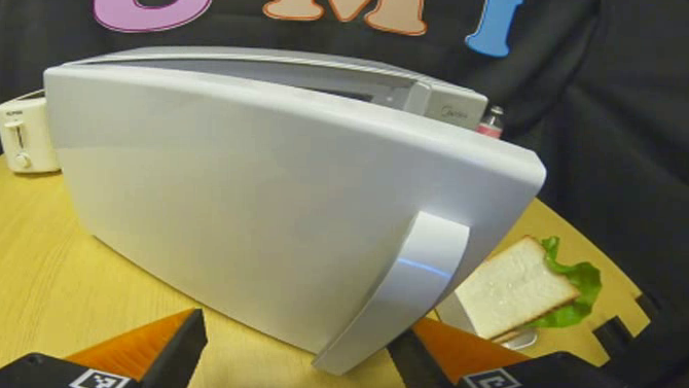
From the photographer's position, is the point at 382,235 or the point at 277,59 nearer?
the point at 382,235

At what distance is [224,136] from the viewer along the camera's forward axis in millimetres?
130

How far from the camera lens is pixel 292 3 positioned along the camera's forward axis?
1.746 ft

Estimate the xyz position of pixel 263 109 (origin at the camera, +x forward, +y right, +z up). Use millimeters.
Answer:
(116, -29, 36)

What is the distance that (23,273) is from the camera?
0.703 feet

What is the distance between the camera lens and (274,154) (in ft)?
0.416

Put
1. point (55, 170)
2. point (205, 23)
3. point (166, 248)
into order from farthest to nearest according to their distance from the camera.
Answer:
point (205, 23) > point (55, 170) > point (166, 248)

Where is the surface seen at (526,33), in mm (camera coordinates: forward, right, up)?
(624, 461, 437)

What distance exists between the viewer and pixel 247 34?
55.1cm

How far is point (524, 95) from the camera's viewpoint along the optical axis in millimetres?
742

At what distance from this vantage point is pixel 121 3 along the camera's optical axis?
0.440m

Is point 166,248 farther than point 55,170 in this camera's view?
No

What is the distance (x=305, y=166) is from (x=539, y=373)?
118 millimetres

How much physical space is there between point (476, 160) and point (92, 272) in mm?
355

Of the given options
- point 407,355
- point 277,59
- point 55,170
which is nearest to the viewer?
point 407,355

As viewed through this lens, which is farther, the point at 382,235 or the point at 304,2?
the point at 304,2

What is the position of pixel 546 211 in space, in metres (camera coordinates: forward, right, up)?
(0.607, 0.435, -0.039)

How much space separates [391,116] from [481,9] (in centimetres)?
72.8

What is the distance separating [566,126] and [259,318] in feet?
2.984

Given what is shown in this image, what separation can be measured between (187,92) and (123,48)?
600 millimetres

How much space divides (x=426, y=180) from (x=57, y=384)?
5.46 inches

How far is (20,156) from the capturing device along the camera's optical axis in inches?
13.08

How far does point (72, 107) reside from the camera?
0.531 feet
